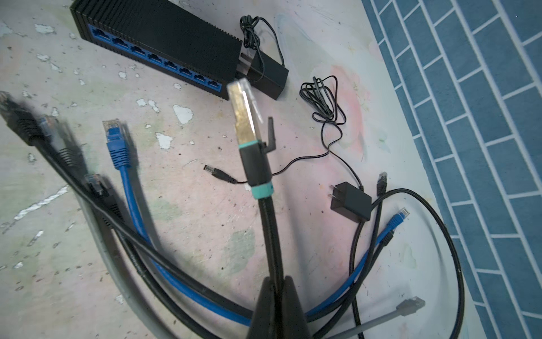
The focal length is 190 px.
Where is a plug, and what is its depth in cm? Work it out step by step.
Position in the image: (351, 200)
Endpoints: (343, 215), (358, 188)
Apparent size = √((358 − 343)² + (215 − 188)²) = 31 px
True size ≈ 4.0 cm
Depth = focal length × true size / apparent size = 190 × 4.0 / 31 = 24.5 cm
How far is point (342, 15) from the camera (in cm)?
42.2
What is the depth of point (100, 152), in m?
0.17
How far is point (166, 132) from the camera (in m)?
0.19
